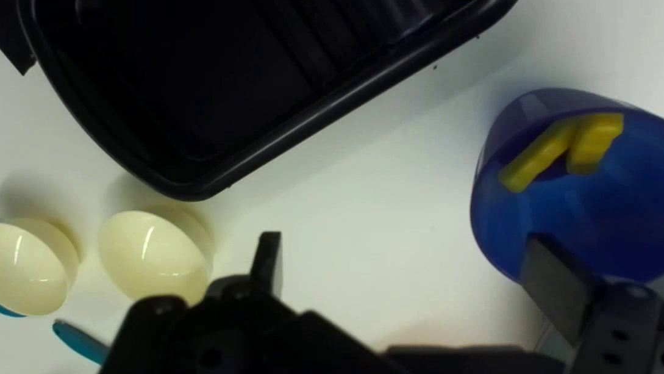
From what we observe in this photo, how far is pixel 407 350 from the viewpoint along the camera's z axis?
10.1cm

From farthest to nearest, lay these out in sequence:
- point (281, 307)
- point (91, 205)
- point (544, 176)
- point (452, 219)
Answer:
point (91, 205), point (452, 219), point (544, 176), point (281, 307)

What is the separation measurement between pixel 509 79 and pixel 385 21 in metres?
0.068

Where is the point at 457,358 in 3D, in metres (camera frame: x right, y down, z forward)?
(0.026, 0.036, 0.095)

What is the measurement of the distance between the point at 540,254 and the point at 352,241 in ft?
0.499

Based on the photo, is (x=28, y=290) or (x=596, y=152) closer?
(x=596, y=152)

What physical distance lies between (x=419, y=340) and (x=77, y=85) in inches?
10.88

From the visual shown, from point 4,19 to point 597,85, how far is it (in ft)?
1.129

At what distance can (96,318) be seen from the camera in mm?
389

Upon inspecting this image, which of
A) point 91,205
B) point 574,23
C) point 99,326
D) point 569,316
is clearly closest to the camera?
point 569,316

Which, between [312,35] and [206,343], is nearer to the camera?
[206,343]

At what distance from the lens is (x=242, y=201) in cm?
29.5

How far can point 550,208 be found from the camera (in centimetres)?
22.0

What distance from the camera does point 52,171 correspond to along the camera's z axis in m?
0.321

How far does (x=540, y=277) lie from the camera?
0.150m

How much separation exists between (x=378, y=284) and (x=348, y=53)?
152mm

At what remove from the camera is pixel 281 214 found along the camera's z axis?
0.962 feet

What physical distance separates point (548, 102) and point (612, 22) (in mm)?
53

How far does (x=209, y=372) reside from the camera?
0.114 metres

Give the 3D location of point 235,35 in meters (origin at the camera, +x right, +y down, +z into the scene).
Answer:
(-0.054, -0.084, 0.247)

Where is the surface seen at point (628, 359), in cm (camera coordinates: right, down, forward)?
(5.6, 3.3, 8.7)

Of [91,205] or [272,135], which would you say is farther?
[91,205]

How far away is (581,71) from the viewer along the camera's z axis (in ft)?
0.716
